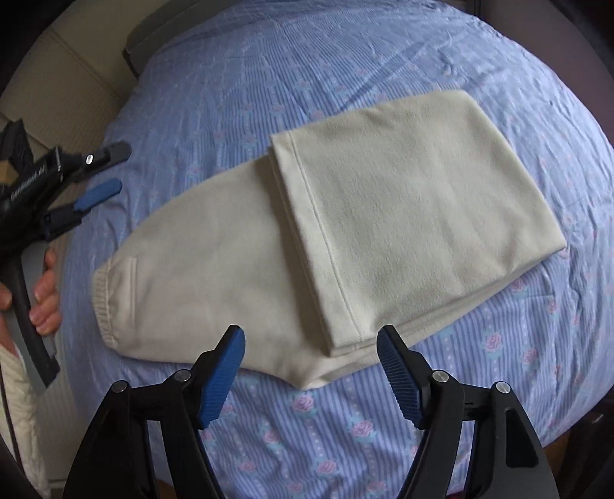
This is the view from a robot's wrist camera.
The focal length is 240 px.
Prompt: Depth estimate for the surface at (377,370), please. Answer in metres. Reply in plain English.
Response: Its depth is about 0.204 m.

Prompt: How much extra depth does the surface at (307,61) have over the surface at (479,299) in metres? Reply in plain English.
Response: My estimate is 0.155 m.

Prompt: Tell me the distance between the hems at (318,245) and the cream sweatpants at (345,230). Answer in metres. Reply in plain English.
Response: roughly 0.031 m

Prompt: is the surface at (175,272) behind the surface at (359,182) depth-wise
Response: Yes

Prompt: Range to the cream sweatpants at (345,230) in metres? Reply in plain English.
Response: It's 0.226 m away.

